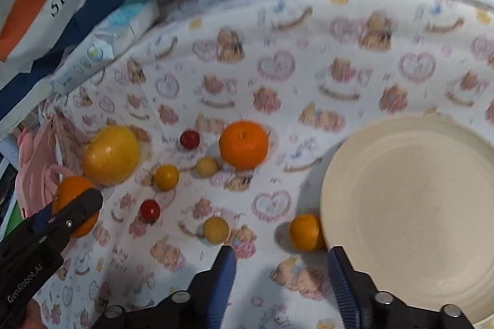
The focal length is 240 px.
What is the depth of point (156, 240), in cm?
22.2
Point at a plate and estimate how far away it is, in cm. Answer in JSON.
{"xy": [429, 215], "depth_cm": 16.9}
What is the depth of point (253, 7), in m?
0.160
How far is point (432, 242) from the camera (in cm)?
15.7
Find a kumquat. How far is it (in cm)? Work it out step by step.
Position in the image: (305, 232)
Endpoints: (301, 214), (310, 252)
Size in the image = √((310 - 301)² + (252 - 214)²) = 39 px
Real size ≈ 2.8 cm
Distance = focal length · real size / size in the image = 240 · 2.8 / 39 = 17.2 cm
